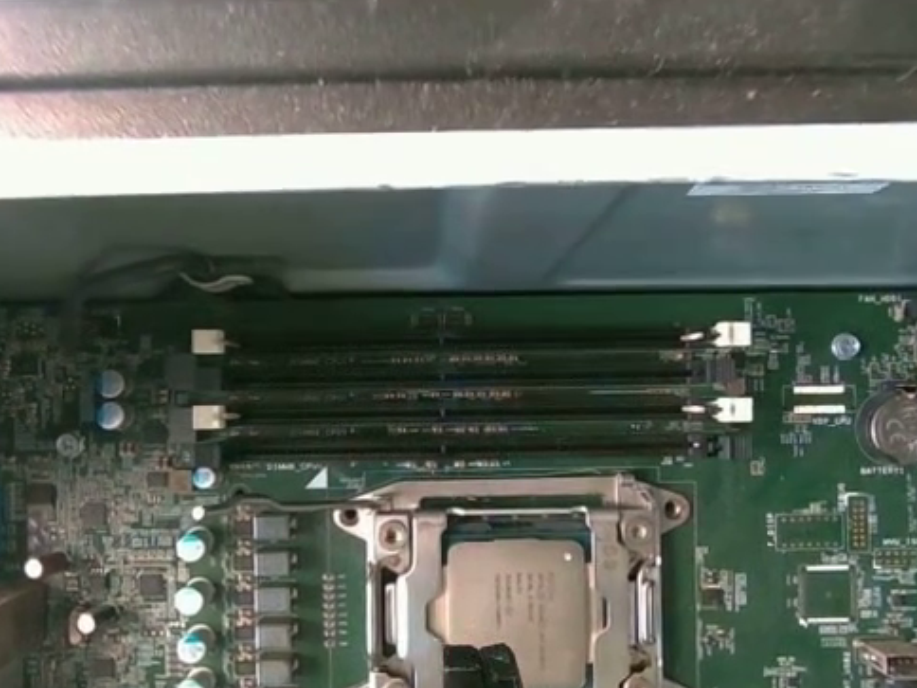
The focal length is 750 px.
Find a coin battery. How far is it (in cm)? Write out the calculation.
Pixel: (904, 423)
Endpoints: (889, 462), (910, 385)
Span in pixels = sqrt((910 - 889)^2 + (462 - 385)^2) = 80 px
True span ≈ 2.3 cm
Distance = focal length * true span / span in pixels = 750 * 2.3 / 80 = 21.6 cm
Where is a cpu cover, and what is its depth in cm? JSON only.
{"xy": [395, 605], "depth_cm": 21.1}
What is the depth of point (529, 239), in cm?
15.1
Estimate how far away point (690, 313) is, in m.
0.219
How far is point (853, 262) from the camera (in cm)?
18.3
